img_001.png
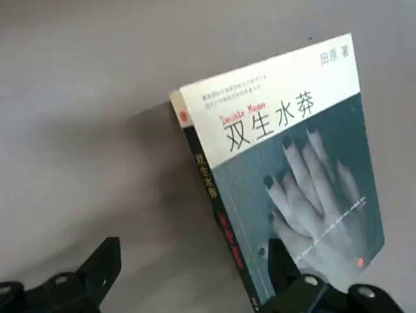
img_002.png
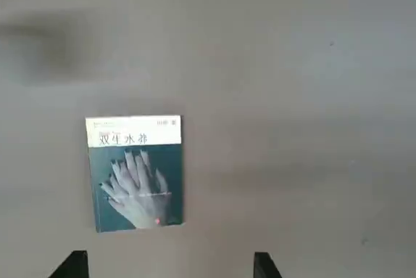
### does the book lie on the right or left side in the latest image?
left

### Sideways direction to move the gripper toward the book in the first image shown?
right

